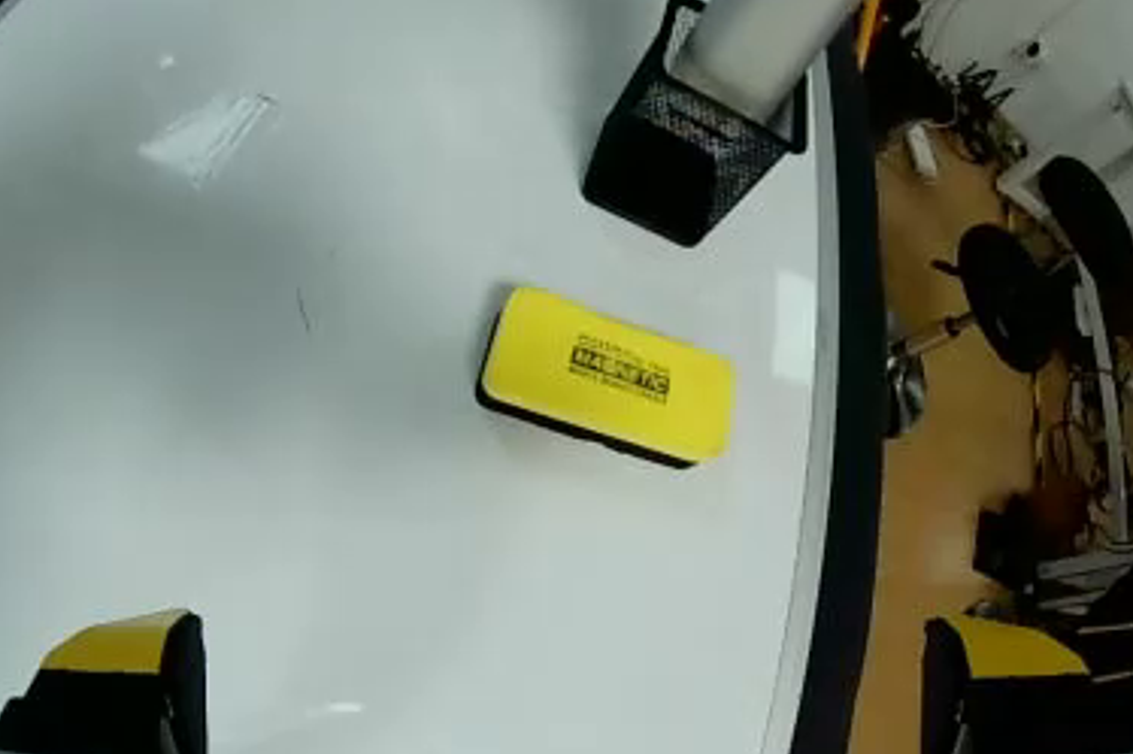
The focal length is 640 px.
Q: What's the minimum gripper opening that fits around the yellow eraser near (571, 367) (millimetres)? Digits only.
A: 53
